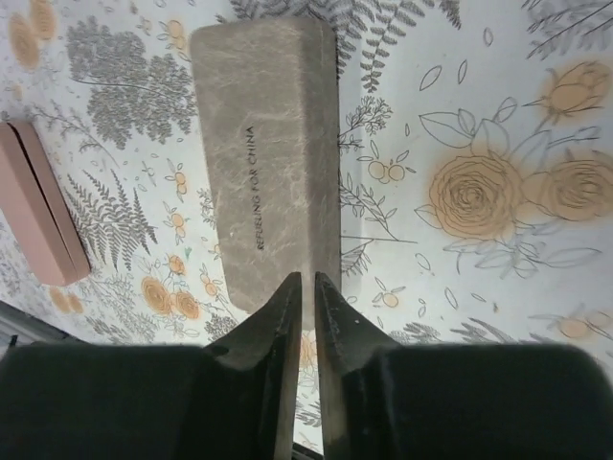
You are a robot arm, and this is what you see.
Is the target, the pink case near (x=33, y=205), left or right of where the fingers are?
left
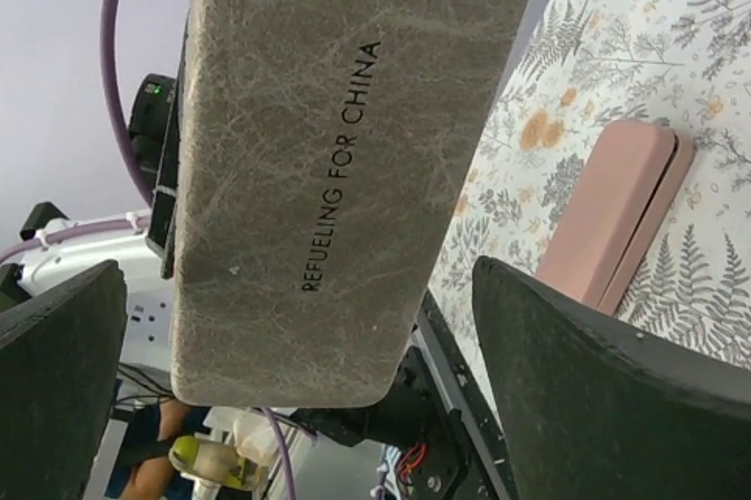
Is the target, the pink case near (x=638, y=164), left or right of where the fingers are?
right
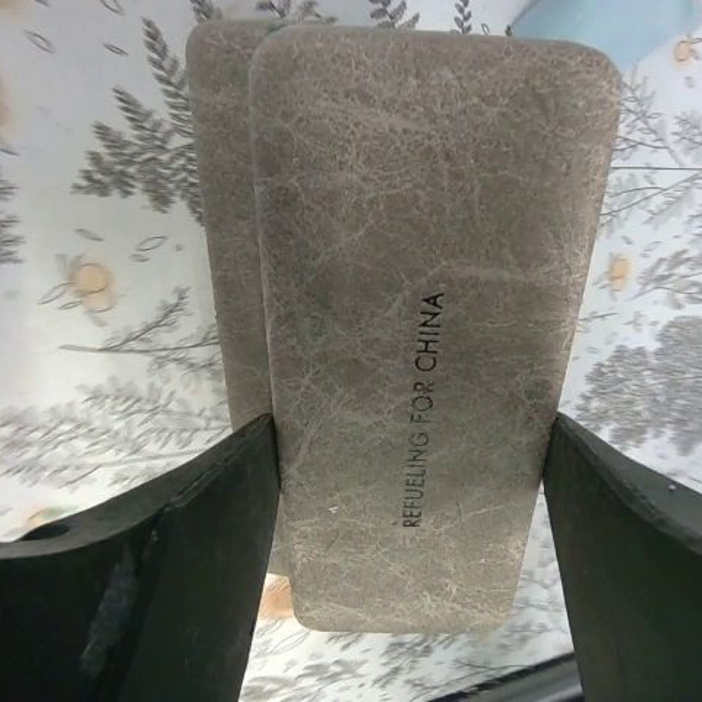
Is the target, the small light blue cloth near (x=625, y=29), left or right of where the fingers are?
right
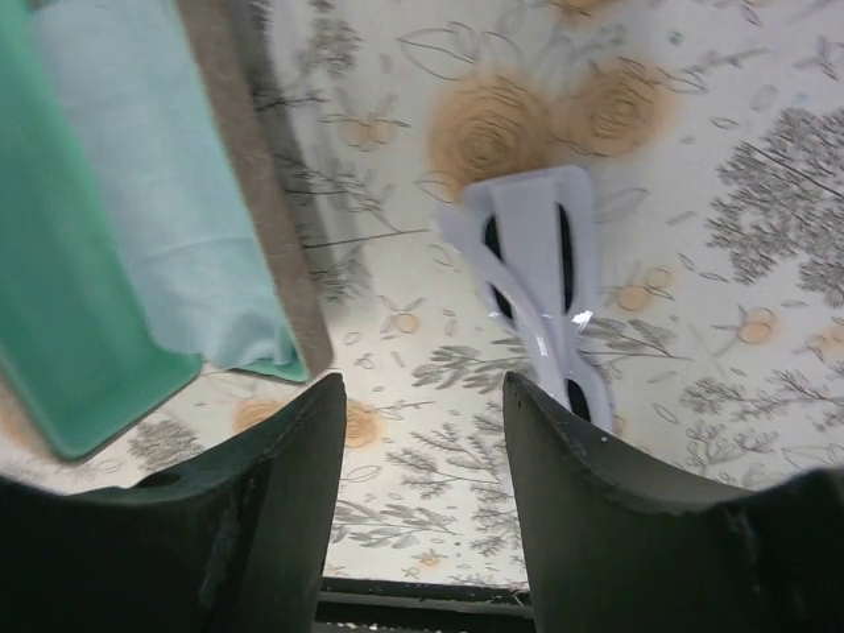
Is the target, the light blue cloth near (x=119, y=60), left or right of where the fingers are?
left
